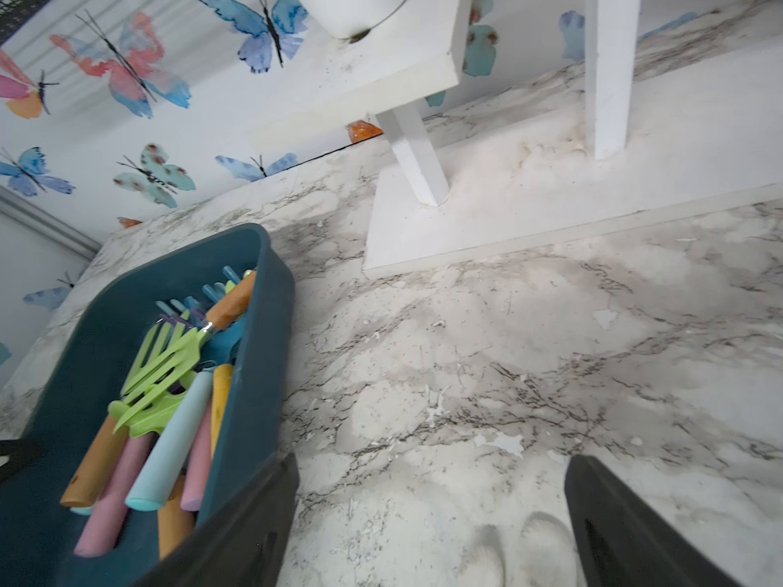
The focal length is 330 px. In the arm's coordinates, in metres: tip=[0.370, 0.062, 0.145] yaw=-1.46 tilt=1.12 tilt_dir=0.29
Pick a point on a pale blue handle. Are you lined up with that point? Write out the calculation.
Pale blue handle: pixel (147, 498)
Going straight down, the gripper lands at: (504, 514)
Error right in the image ≈ -0.239 m
Error up in the image ≈ 0.010 m
Image right, in the arm's axes = (cos(yaw), sin(yaw)) = (cos(-1.46), sin(-1.46)) = (0.111, -0.994)
Image up, in the arm's axes = (-sin(yaw), cos(yaw)) = (0.994, 0.111)
Move = error right · image right + error up · image up = -0.239 · (0.111, -0.994) + 0.010 · (0.994, 0.111) = (-0.017, 0.239) m
Target = tip + move = (0.370, 0.062) + (-0.017, 0.239) = (0.353, 0.301) m
Distance to move = √((-0.017)² + 0.239²) = 0.240 m
Lined up (within 0.02 m)? 0.240 ≥ 0.02, so no
